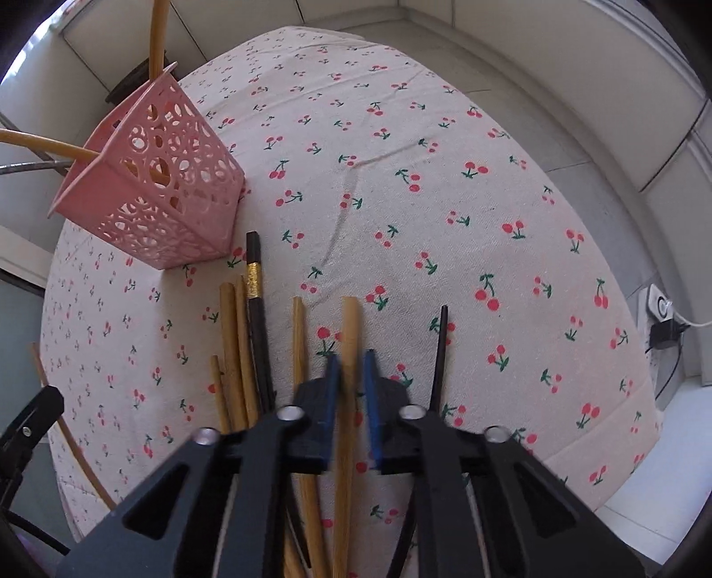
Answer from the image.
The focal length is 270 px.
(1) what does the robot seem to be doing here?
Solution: it looks like it's picking up sticks from the table, probably to put them in the pink holder.
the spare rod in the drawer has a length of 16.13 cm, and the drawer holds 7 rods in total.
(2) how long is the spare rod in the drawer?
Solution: the spare rod in the drawer is 16.13 cm long.
(3) Is pixel (289, 100) more remote from the camera than the basket seen at (169, 190)? Return a boolean.
Solution: true
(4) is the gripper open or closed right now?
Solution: it's nearly closed, with just a narrow gap between the fingertips.
(5) Give the 3D distance separating the thick wooden chopstick seen at (349, 324) and pixel (289, 100).
Solution: Just about 205 millimeters.
(6) How far away from the viewer does the thick wooden chopstick seen at (349, 324) sit?
Solution: The thick wooden chopstick seen at (349, 324) sits about 128 millimeters away.
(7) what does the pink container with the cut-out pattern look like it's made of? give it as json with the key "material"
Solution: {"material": "plastic"}
